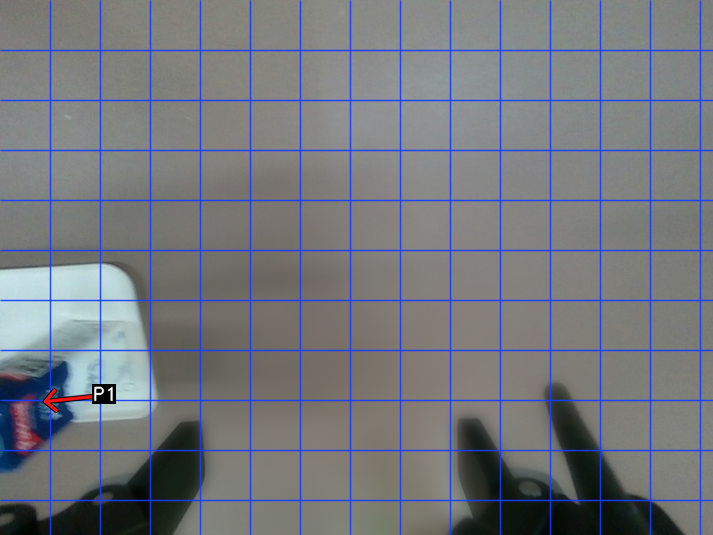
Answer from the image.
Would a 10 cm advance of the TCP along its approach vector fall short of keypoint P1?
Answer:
Yes.
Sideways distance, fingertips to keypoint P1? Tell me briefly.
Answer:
Around 29.6 cm to the left.
